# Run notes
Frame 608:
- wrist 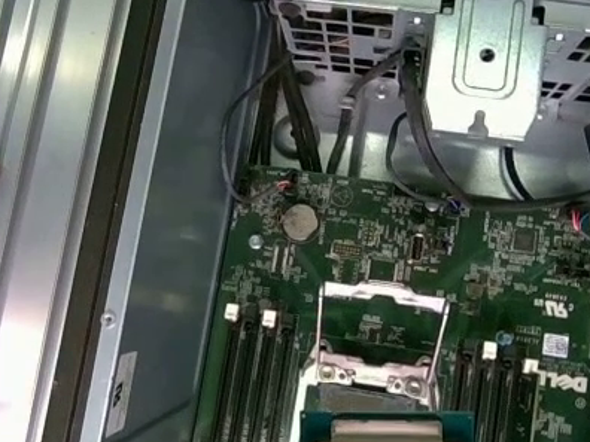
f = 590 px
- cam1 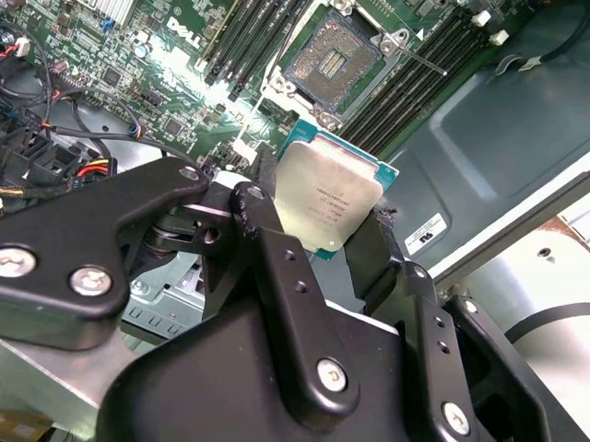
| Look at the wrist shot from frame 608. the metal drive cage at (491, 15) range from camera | 251 millimeters |
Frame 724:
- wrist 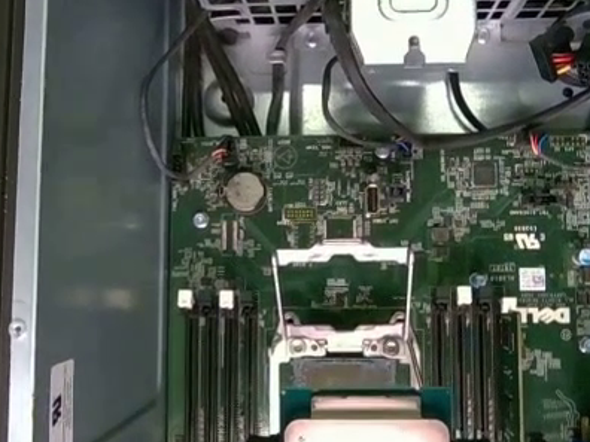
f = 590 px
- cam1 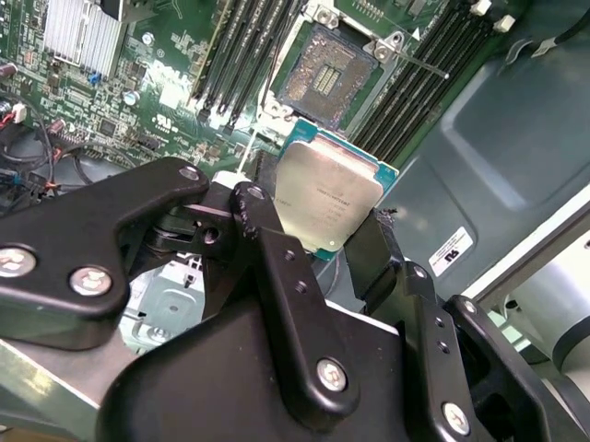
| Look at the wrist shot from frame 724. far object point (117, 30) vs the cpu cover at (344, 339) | The cpu cover at (344, 339) |
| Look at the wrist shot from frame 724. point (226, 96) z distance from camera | 321 millimeters |
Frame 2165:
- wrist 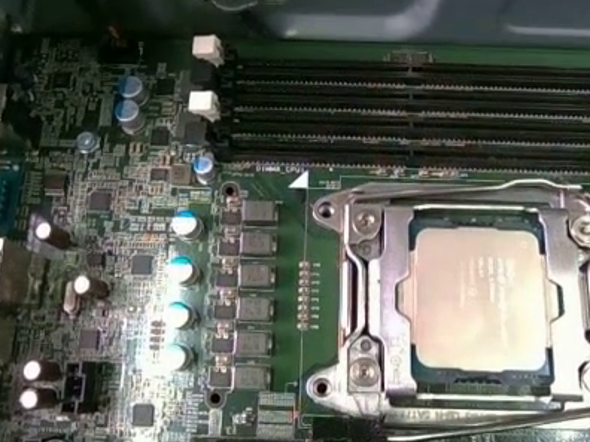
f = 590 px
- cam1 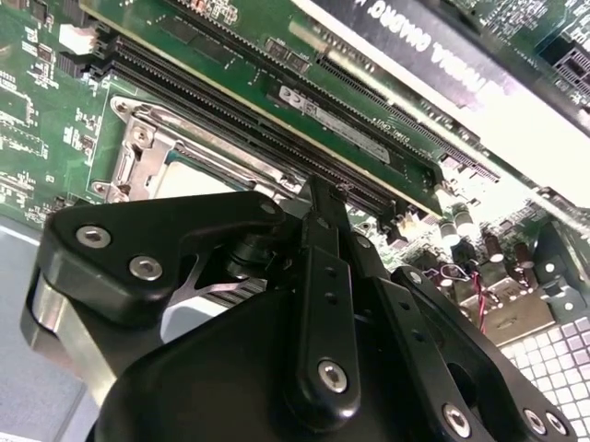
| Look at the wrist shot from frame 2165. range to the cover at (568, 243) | 181 millimeters |
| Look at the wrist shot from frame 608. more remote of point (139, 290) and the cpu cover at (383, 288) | The cpu cover at (383, 288) |
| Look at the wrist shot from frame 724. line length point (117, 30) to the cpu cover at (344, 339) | 174 millimeters |
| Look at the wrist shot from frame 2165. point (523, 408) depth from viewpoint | 174 millimeters |
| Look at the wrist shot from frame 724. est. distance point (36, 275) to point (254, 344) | 152 millimeters |
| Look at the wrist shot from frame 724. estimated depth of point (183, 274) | 307 millimeters |
